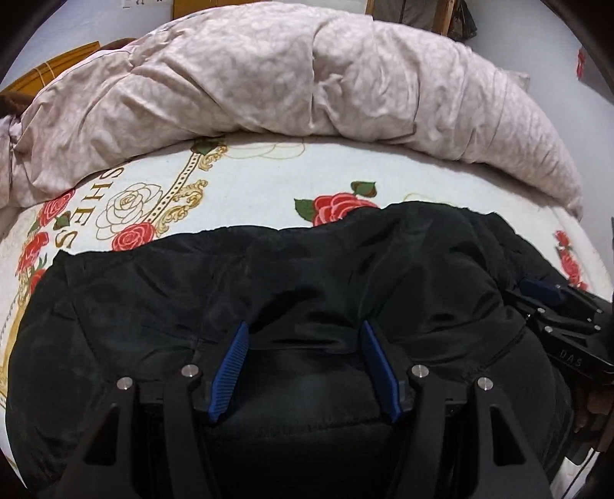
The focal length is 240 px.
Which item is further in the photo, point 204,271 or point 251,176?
point 251,176

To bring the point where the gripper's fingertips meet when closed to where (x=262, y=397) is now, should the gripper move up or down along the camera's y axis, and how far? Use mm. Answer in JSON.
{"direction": "down", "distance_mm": 24}

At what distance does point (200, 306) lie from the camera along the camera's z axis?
0.449 ft

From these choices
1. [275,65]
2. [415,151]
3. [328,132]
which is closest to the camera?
[275,65]

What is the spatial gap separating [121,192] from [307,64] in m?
0.328

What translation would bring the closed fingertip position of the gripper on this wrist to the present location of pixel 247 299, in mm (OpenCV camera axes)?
(-32, -14, 1)

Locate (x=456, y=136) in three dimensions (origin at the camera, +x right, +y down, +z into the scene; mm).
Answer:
(274, -228, 314)

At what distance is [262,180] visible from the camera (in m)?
0.276

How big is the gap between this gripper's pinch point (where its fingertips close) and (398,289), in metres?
0.061

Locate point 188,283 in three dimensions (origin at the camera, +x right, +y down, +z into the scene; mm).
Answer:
(-76, 13, 142)

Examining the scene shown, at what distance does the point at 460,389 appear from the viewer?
0.064m

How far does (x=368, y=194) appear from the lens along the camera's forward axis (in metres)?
0.276

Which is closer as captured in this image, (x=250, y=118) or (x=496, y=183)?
(x=250, y=118)

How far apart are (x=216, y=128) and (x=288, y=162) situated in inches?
5.51

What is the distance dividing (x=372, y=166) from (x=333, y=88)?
0.139 m

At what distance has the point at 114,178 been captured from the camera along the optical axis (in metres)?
0.271

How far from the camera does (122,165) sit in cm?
29.1

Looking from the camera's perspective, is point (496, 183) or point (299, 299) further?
point (496, 183)

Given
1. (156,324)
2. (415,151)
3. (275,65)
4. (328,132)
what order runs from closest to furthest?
(156,324), (275,65), (328,132), (415,151)

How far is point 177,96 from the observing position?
0.814 ft

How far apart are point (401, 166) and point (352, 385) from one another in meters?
0.344

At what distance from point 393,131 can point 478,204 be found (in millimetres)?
190

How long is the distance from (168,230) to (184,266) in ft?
0.345

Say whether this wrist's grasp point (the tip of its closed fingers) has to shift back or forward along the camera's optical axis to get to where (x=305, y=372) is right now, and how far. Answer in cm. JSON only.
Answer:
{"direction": "back", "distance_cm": 2.6}

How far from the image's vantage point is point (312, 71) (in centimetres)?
26.3

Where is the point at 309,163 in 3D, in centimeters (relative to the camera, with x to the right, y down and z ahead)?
(0.7, -13.8, 30.6)

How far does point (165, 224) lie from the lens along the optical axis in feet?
0.742
